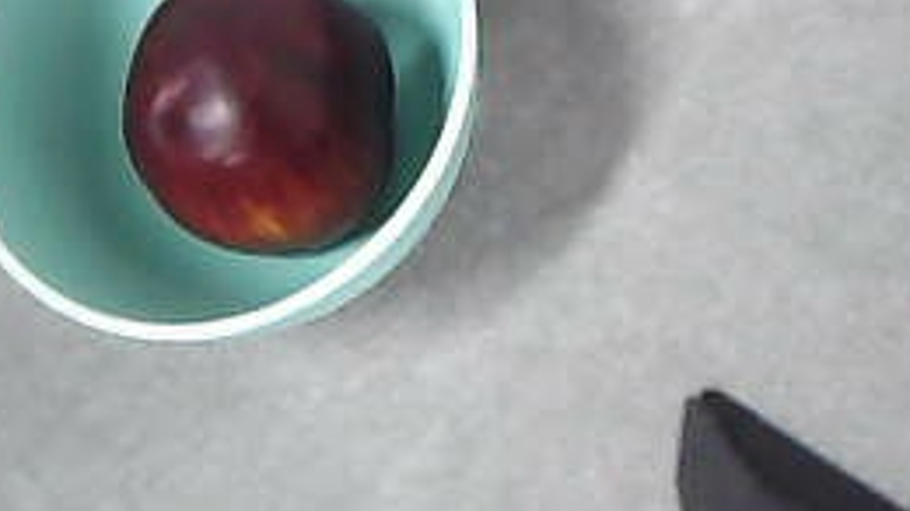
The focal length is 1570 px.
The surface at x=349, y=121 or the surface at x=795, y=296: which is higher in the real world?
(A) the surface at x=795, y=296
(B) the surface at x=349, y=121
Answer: (B)
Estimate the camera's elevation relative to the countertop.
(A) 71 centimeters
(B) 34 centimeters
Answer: (B)
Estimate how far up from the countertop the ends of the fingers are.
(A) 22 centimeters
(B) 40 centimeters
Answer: (A)
